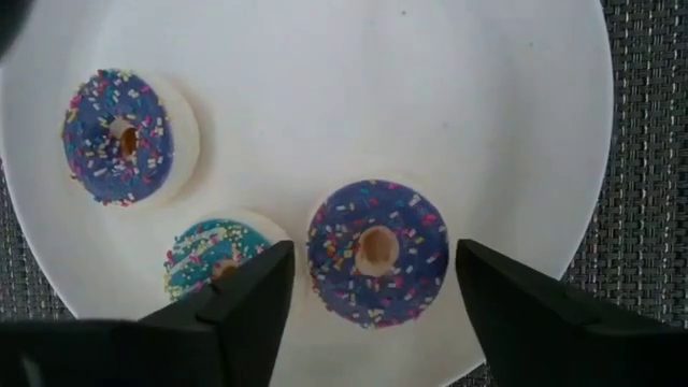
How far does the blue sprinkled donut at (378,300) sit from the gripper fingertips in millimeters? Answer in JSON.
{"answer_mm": 13}
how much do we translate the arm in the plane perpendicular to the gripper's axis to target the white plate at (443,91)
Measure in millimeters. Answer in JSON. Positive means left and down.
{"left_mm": -23, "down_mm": -49}
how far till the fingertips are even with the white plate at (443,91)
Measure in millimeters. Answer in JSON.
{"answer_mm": 27}
